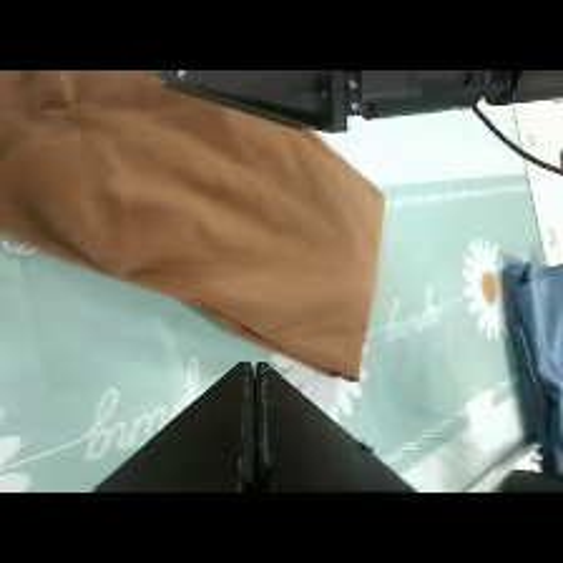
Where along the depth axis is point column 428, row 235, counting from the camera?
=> 24.9 inches
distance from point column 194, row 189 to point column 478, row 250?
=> 16.2 inches
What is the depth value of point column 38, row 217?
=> 13.6 inches
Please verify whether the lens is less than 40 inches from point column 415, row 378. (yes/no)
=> Yes
